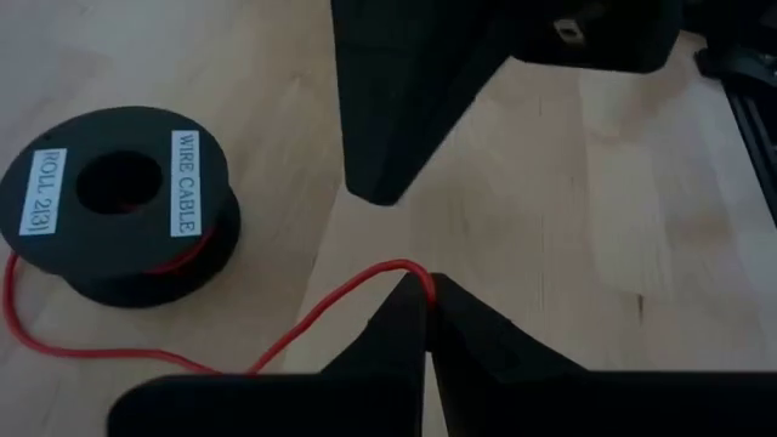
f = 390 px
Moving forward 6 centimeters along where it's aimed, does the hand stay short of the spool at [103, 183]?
nope

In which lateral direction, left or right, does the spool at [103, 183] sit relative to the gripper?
left

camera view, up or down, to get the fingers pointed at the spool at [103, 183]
up

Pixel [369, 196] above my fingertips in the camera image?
yep

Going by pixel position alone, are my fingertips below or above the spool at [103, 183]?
below

